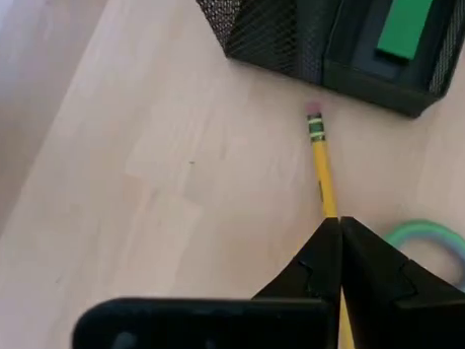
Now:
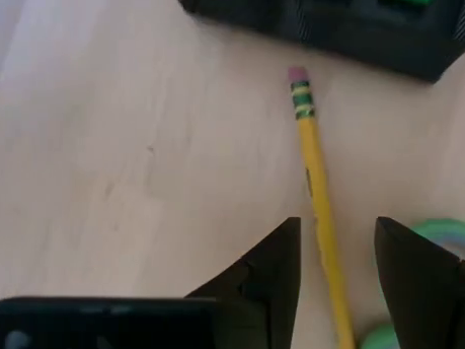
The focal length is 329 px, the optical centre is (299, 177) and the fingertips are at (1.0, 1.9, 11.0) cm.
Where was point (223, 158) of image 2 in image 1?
[251, 170]
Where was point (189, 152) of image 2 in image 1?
[224, 166]
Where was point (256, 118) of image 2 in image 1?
[278, 139]
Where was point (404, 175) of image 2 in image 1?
[391, 185]
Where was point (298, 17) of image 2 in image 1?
[313, 67]
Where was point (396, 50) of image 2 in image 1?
[388, 94]
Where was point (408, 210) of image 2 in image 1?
[394, 212]
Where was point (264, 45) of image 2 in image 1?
[286, 84]
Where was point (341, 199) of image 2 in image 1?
[344, 203]
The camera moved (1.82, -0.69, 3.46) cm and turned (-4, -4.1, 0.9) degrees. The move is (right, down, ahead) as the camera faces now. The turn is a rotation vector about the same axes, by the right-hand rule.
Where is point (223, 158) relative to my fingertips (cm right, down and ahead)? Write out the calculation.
Same point in image 1: (251, 170)
Lens distortion: small
Corrected for the turn = (251, 170) rotated by (4, 4.1, -0.9) degrees = (274, 148)
Parallax in x = 274 - 223 = 51 px
Pixels from centre = 274 - 299 = -25 px
Depth = (focal length * move right - pixels from centre * move ahead) / parallax = (329 * 1.82 - (-25) * 3.46) / 51 = (598.78 - (-86.5)) / 51 = 685.28 / 51 = 13.4 cm
Right of the camera = (x - centre x) * depth / focal length = (223 - 299) * 13.4 / 329 = -3.1 cm
Down from the camera = (y - centre y) * depth / focal length = (158 - 177) * 13.4 / 329 = -0.8 cm
Offset = (right, down, depth) - fingertips = (-3.1, -0.8, 13.4) - (1.0, 1.9, 11.0) = (-4.1, -2.7, 2.4) cm
Between the fingers? no
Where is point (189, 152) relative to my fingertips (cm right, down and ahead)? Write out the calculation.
Same point in image 1: (224, 166)
Lens distortion: small
Corrected for the turn = (224, 166) rotated by (4, 4.1, -0.9) degrees = (248, 144)
Parallax in x = 248 - 189 = 59 px
Pixels from centre = 248 - 299 = -51 px
Depth = (focal length * move right - pixels from centre * move ahead) / parallax = (329 * 1.82 - (-51) * 3.46) / 59 = (598.78 - (-176.46)) / 59 = 775.24 / 59 = 13.1 cm
Right of the camera = (x - centre x) * depth / focal length = (189 - 299) * 13.1 / 329 = -4.4 cm
Down from the camera = (y - centre y) * depth / focal length = (152 - 177) * 13.1 / 329 = -1.0 cm
Offset = (right, down, depth) - fingertips = (-4.4, -1.0, 13.1) - (1.0, 1.9, 11.0) = (-5.4, -2.9, 2.1) cm
Between the fingers? no
